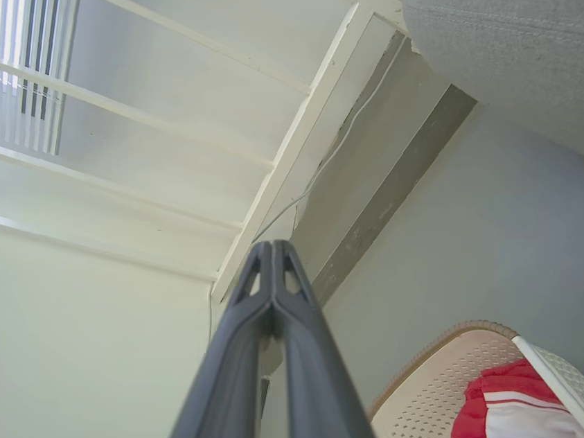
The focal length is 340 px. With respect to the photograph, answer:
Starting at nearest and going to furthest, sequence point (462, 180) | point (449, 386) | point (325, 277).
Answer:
point (449, 386) → point (462, 180) → point (325, 277)

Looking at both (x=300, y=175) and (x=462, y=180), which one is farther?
(x=300, y=175)

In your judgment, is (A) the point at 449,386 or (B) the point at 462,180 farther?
(B) the point at 462,180

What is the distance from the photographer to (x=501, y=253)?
20.82 inches

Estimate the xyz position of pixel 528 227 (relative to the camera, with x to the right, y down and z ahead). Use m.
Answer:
(0.334, 0.012, 0.506)

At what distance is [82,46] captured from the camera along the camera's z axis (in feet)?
2.520

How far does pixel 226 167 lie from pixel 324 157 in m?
0.296

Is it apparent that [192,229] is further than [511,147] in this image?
Yes

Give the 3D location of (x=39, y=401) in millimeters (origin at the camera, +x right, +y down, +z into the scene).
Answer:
(-617, 449, 759)

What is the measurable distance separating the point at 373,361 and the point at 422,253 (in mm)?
235

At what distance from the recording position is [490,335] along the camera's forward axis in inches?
14.67

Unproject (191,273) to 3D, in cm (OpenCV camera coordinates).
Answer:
(-28.6, 15.6, 95.1)

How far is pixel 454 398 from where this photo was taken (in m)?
0.458

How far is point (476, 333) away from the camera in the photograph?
0.383 metres

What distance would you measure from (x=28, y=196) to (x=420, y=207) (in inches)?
37.35

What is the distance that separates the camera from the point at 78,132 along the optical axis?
0.887 m

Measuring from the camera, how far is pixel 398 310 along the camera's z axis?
66.8 centimetres

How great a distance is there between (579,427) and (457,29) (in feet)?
1.231

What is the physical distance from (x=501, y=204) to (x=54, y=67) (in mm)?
877

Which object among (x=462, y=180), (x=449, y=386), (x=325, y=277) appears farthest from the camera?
(x=325, y=277)

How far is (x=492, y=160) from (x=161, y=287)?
0.838 m

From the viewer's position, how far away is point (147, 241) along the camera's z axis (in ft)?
3.087

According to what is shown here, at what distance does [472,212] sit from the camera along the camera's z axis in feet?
1.957
